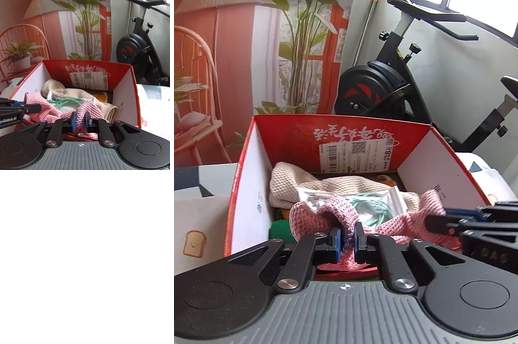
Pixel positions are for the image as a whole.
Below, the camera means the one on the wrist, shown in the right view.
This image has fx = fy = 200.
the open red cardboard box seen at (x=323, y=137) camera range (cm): 30.7
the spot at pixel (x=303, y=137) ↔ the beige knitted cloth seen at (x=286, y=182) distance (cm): 8.1
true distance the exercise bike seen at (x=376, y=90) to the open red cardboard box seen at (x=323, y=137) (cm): 77.1
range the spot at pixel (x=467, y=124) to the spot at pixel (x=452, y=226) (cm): 102.3
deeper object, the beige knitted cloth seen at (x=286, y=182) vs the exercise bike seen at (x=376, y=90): exercise bike
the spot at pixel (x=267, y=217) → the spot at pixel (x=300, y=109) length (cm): 59.5
